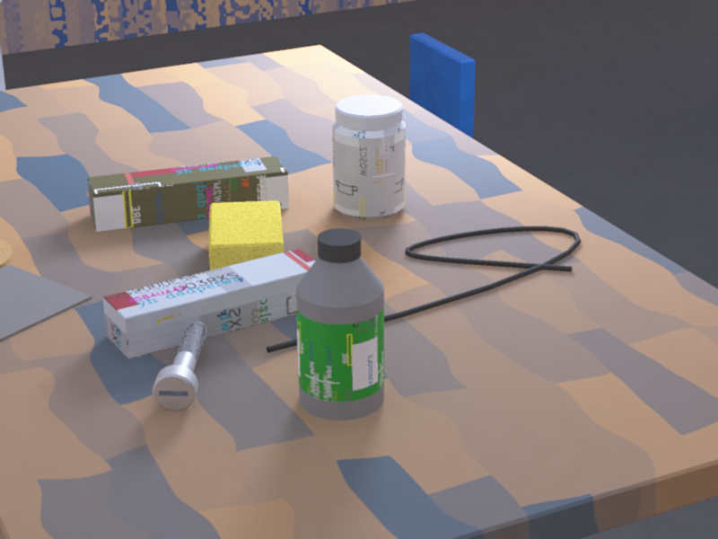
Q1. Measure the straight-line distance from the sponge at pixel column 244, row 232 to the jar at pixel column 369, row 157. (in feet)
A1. About 0.5 feet

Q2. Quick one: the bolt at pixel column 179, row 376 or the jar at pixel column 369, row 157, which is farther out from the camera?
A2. The jar

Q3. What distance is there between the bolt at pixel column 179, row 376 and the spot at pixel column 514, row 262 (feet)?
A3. About 1.2 feet

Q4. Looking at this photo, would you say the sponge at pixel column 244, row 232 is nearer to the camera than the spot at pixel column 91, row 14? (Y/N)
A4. Y

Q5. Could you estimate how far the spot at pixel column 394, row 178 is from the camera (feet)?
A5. About 4.4 feet

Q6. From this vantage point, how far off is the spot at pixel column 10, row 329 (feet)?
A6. About 3.8 feet

